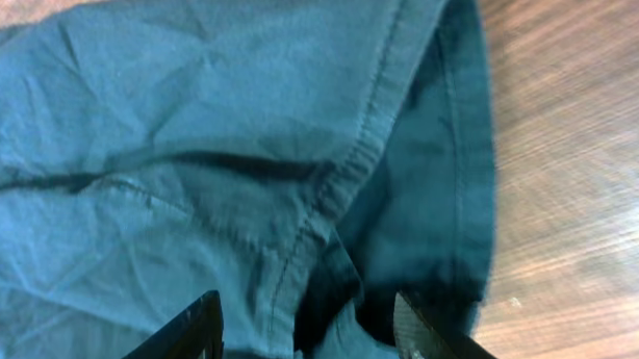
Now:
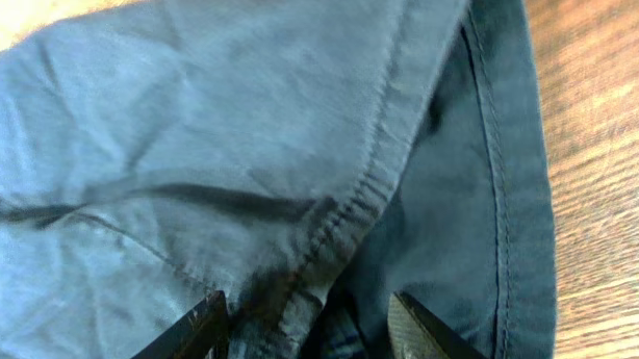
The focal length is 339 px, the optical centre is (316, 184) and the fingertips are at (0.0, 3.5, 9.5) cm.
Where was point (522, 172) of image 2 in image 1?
[477, 139]
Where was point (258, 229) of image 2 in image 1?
[272, 187]
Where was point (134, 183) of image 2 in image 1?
[152, 152]
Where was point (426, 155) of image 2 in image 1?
[406, 126]
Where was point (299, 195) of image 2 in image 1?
[303, 160]
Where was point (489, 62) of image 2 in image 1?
[454, 55]
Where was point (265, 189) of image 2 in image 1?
[274, 155]
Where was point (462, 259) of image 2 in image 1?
[431, 205]
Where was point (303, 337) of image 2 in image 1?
[312, 266]
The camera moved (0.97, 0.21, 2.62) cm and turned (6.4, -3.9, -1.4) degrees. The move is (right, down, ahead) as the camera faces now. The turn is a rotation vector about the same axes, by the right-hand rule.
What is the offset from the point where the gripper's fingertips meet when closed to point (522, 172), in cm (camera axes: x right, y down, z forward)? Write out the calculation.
In image 1: (477, 139)
Lens distortion: small
With the camera's turn undone = (477, 139) rotated by (-6.4, 3.9, 1.4) degrees = (505, 181)
Parallax in x = 505 - 522 = -17 px
Pixels from centre = 505 - 316 = 189 px
Depth = (focal length * move right - pixels from centre * move ahead) / parallax = (339 * 0.97 - 189 * 2.62) / (-17) = (328.83 - 495.18) / (-17) = -166.35 / (-17) = 9.8 cm
Right of the camera = (x - centre x) * depth / focal length = (522 - 316) * 9.8 / 339 = 6.0 cm
Down from the camera = (y - centre y) * depth / focal length = (172 - 184) * 9.8 / 339 = -0.3 cm
From the fingertips = (right, down, depth) - fingertips = (6.0, -0.3, 9.8) - (0.0, 3.5, 9.5) = (6.0, -3.8, 0.3) cm
Between the fingers? no
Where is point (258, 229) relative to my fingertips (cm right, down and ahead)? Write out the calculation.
In image 1: (272, 187)
Lens distortion: small
With the camera's turn undone = (272, 187) rotated by (-6.4, 3.9, 1.4) degrees = (295, 224)
Parallax in x = 295 - 258 = 37 px
Pixels from centre = 295 - 316 = -21 px
Depth = (focal length * move right - pixels from centre * move ahead) / parallax = (339 * 0.97 - (-21) * 2.62) / 37 = (328.83 - (-55.02)) / 37 = 383.85 / 37 = 10.4 cm
Right of the camera = (x - centre x) * depth / focal length = (258 - 316) * 10.4 / 339 = -1.8 cm
Down from the camera = (y - centre y) * depth / focal length = (229 - 184) * 10.4 / 339 = 1.4 cm
From the fingertips = (right, down, depth) - fingertips = (-1.8, 1.4, 10.4) - (0.0, 3.5, 9.5) = (-1.8, -2.1, 0.9) cm
Between the fingers? no
